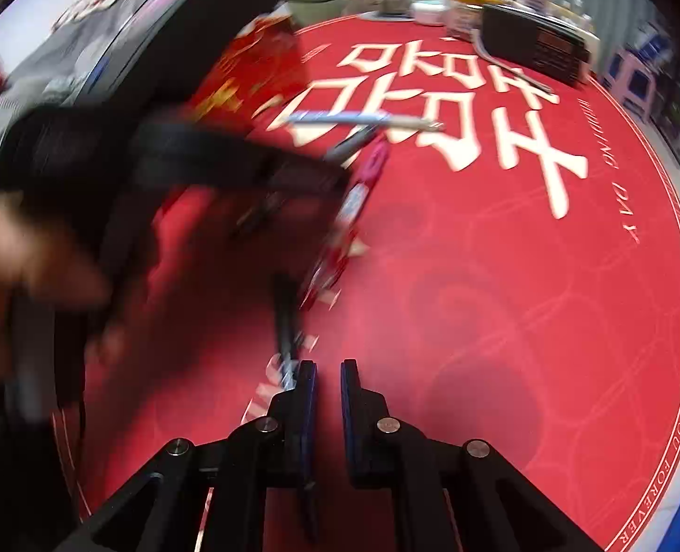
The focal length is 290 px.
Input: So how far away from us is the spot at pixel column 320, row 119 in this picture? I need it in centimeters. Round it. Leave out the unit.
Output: 22
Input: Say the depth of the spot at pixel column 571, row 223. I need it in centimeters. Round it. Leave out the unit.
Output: 15
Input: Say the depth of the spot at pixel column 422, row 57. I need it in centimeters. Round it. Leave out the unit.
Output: 29
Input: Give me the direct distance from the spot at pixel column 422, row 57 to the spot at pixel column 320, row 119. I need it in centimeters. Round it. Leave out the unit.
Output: 20
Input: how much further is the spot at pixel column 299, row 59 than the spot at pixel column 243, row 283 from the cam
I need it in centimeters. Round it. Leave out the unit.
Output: 6
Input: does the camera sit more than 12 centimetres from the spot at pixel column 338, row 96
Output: yes
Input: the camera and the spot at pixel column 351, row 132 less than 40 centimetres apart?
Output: yes
